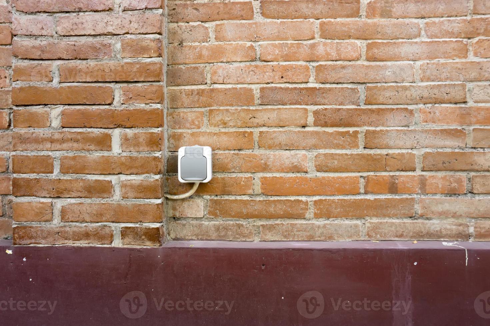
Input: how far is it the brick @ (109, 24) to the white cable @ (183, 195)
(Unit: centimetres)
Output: That's roughly 39.7 centimetres.
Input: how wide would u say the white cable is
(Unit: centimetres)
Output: 1.0 centimetres, roughly.
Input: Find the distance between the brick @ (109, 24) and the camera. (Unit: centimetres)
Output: Roughly 76.7 centimetres from the viewpoint.
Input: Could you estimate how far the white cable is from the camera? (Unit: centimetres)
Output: Around 79.7 centimetres.
